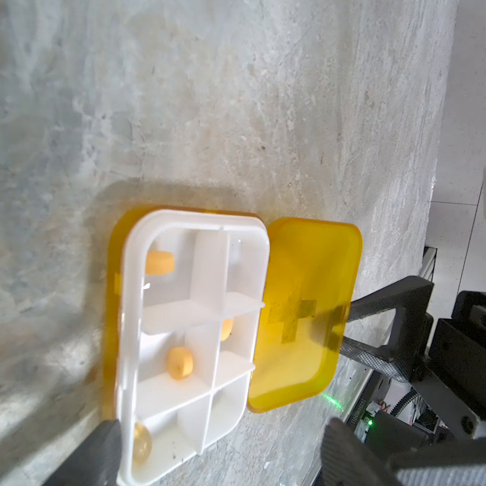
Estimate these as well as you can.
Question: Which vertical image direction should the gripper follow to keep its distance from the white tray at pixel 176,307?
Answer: down

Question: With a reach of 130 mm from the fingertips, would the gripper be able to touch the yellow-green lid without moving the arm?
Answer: yep

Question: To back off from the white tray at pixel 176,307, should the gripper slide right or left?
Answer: right

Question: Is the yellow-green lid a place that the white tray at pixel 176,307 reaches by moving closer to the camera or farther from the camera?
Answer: farther

